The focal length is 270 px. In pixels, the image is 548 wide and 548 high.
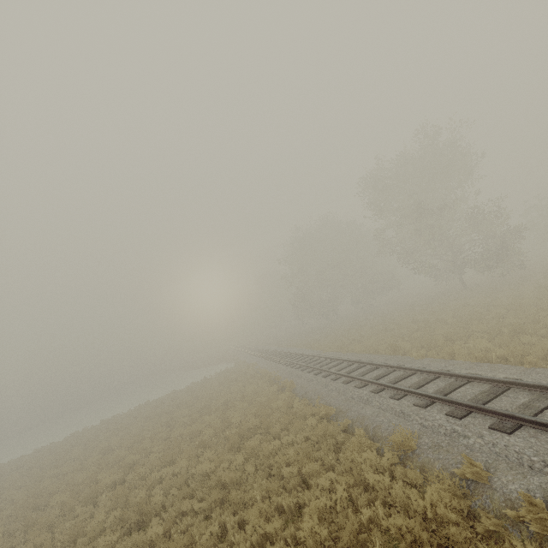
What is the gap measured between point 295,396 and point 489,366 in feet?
29.3

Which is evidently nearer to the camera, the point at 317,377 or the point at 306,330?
the point at 317,377

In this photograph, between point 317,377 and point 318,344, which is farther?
point 318,344

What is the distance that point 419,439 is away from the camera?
7.18 metres

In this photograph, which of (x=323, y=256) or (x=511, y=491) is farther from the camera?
(x=323, y=256)

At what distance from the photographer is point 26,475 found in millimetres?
18500

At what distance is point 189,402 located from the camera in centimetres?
2227

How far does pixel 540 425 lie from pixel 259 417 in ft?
35.3

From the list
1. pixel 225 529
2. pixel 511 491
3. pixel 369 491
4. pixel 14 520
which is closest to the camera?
pixel 511 491

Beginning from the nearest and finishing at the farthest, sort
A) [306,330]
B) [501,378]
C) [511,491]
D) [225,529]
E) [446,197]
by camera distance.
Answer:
[511,491] < [225,529] < [501,378] < [446,197] < [306,330]

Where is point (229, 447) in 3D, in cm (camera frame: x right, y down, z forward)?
(-182, 715, 1130)

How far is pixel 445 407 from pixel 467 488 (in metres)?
2.85

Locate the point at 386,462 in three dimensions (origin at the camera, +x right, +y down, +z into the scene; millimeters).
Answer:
(2830, 4745, 6887)

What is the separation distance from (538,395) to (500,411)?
52.2 inches

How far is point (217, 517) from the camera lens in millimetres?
7457

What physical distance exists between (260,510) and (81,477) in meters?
12.3

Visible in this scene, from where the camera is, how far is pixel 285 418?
1154cm
